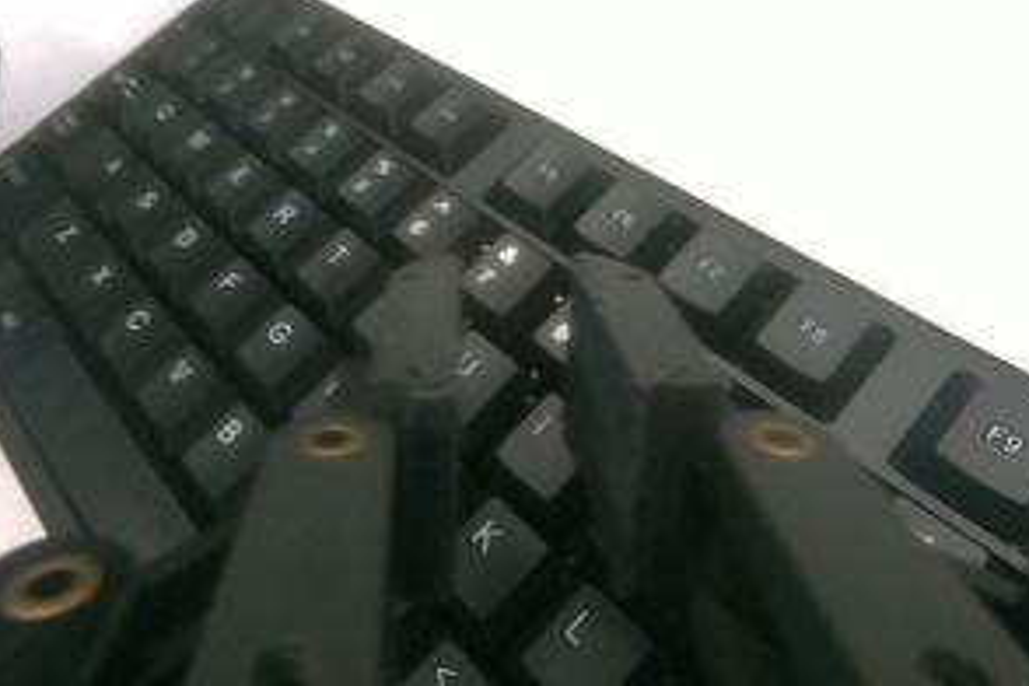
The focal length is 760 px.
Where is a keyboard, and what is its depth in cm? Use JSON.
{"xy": [152, 267], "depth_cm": 16.7}
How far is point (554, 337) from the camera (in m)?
0.130
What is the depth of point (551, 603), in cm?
10.9
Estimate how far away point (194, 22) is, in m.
0.220
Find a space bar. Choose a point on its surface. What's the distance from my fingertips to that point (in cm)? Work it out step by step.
Where the fingertips would meet: at (507, 310), depth ~ 11.2 cm
Space bar: at (117, 491), depth ~ 13.8 cm
Ahead = object depth - fingertip depth = 13.8 - 11.2 = 2.6 cm
Right of the fingertips ~ -6.9 cm
Down from the fingertips ~ 3.5 cm
Straight-line distance = sqrt(ahead**2 + right**2 + down**2) = sqrt(2.6**2 + (-6.9)**2 + 3.5**2) = 8.2 cm
